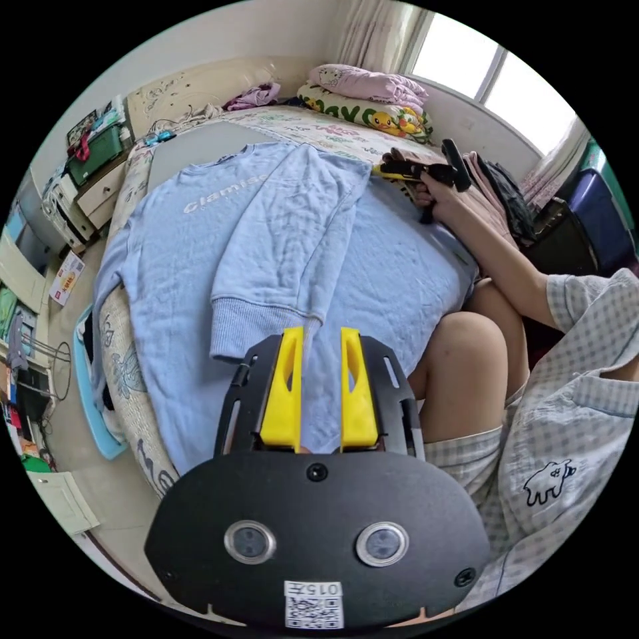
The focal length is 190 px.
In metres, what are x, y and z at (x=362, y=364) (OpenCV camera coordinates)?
(0.020, 0.020, 0.092)

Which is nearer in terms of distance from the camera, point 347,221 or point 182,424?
point 182,424

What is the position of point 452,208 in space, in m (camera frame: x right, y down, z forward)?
(0.272, -0.246, 0.287)

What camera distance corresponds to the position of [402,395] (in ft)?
0.25

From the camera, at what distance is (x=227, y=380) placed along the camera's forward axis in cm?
17.8

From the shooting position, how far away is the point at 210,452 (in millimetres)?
148

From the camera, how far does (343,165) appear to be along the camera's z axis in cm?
37.0

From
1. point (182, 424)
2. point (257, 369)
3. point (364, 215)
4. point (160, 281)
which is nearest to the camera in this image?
point (257, 369)

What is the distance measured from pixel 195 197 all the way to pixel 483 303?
0.64 meters

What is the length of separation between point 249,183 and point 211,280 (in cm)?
26.0

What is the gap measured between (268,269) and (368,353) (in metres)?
0.16

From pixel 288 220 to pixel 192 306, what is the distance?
0.18 metres

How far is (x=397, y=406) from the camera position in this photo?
0.232 feet

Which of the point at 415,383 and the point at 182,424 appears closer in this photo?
the point at 182,424

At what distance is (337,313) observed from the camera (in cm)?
22.0

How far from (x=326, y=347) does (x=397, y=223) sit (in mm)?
281

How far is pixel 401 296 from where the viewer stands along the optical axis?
0.25m

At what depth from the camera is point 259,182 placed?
313 mm

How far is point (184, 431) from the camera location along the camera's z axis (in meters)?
0.15

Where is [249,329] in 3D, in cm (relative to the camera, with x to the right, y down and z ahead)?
(-7.6, 0.4, 18.2)

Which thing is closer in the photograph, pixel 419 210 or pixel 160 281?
pixel 160 281

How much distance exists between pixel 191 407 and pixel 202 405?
0.051ft

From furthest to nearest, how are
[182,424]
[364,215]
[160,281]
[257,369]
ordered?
1. [364,215]
2. [160,281]
3. [182,424]
4. [257,369]
